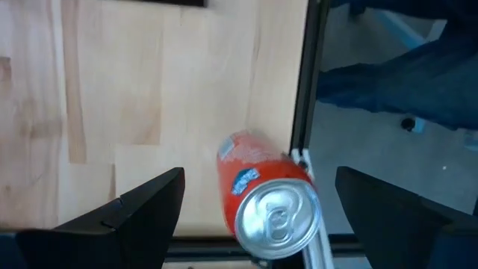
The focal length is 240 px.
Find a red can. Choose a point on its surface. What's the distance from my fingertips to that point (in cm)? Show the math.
Where the fingertips would meet: pixel (263, 178), depth: about 11.0 cm
Red can: pixel (271, 206), depth: about 14.8 cm
Ahead = object depth - fingertip depth = 14.8 - 11.0 = 3.8 cm
Right of the fingertips: about 0.9 cm
Down from the fingertips: about 2.4 cm
Straight-line distance = sqrt(ahead^2 + right^2 + down^2) = sqrt(3.8^2 + 0.9^2 + 2.4^2) = 4.6 cm
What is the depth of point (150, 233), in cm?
7.5
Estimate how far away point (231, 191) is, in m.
0.155
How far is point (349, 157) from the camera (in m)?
1.215
